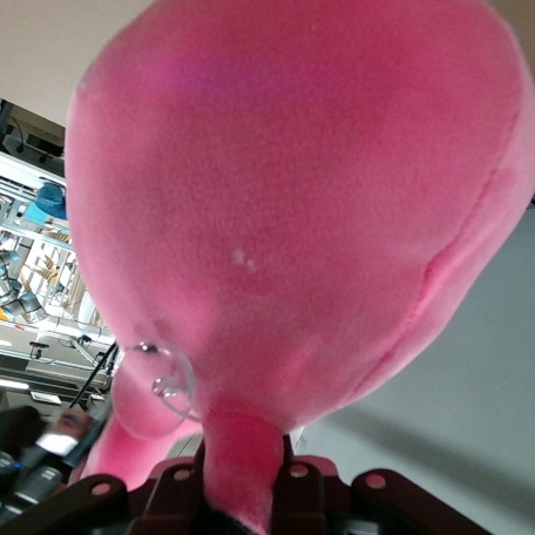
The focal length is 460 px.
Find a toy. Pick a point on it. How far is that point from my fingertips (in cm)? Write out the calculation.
Where the fingertips would meet: pixel (249, 434), depth ≈ 16.4 cm
Toy: pixel (299, 187), depth ≈ 11.2 cm
Forward = object depth − fingertip depth = 11.2 − 16.4 = -5.2 cm
Right of the fingertips ≈ 1.6 cm
Down from the fingertips ≈ -8.0 cm
Distance = √(forward² + right² + down²) = √((-5.2)² + 1.6² + (-8.0)²) = 9.7 cm
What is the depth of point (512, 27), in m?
0.46
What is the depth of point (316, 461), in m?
0.12
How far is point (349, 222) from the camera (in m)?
0.11
